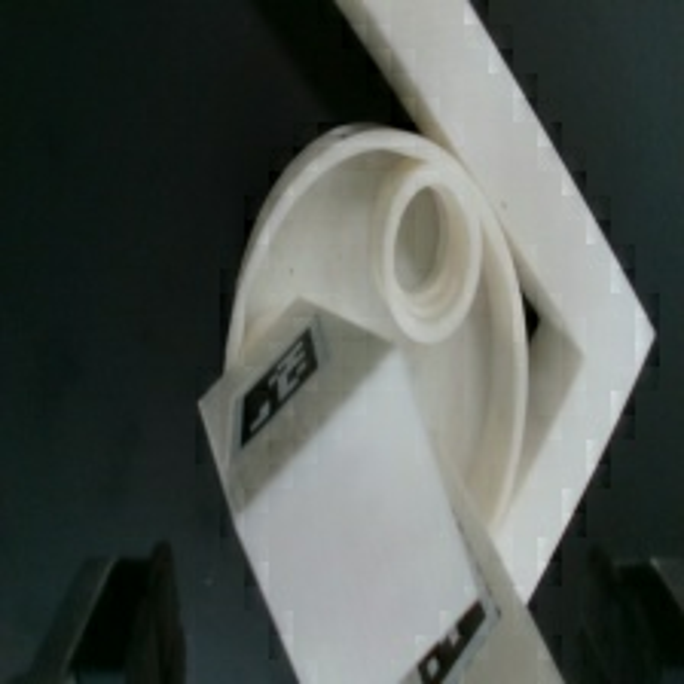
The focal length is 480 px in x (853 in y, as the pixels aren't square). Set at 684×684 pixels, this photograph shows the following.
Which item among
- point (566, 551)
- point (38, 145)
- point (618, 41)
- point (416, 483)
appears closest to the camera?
point (416, 483)

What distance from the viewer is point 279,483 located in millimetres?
87

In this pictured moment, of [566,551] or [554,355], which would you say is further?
[566,551]

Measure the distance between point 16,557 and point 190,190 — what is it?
100 mm

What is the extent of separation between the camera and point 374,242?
0.164 meters

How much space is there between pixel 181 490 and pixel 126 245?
0.177ft

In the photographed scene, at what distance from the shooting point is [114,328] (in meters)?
0.170

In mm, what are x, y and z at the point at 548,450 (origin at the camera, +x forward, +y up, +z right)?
(168, -22, 70)

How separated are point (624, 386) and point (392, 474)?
0.119 metres

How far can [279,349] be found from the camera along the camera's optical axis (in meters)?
0.126

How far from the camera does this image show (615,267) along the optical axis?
16.2 centimetres

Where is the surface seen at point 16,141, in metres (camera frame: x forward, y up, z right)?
(0.157, 0.036, -0.107)

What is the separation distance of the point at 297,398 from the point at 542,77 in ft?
0.426

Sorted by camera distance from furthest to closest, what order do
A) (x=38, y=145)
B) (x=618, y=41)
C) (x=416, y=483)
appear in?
(x=618, y=41) > (x=38, y=145) > (x=416, y=483)

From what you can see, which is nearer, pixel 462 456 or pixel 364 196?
pixel 364 196

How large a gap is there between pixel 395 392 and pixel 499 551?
10.3 centimetres

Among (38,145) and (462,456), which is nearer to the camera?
(38,145)

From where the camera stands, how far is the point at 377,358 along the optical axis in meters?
0.088

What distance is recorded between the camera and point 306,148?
0.170 meters

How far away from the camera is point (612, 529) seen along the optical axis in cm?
21.4

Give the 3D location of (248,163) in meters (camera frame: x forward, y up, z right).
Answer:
(0.169, 0.034, -0.034)

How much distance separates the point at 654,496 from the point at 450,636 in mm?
140

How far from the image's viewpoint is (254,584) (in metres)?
0.192
